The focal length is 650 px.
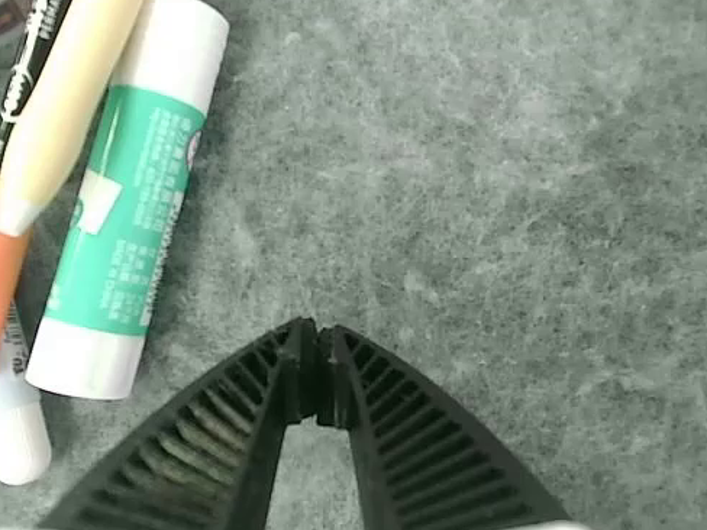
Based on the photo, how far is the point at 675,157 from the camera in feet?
0.447

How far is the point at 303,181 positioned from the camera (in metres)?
0.142

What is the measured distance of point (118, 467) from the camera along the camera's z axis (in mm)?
91

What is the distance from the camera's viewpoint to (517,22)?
5.56 inches

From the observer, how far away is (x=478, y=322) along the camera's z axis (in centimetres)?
13.7

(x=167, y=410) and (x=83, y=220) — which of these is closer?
(x=167, y=410)

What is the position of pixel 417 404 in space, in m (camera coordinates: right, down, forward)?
(0.011, 0.023, 0.108)

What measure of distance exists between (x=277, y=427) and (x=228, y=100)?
0.074 metres

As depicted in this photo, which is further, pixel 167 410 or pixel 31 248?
pixel 31 248

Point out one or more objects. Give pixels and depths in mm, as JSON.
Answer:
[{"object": "glue stick", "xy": [126, 220], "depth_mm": 127}]

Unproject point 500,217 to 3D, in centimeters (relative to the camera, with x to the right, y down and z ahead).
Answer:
(3.1, -1.0, 13.8)

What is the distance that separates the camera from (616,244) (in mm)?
136

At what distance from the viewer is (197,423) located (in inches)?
4.08

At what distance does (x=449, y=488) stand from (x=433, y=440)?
0.011 m

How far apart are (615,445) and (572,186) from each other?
0.176ft

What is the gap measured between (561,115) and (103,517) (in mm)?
113

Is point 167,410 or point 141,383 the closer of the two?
point 167,410

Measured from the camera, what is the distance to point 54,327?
126 millimetres
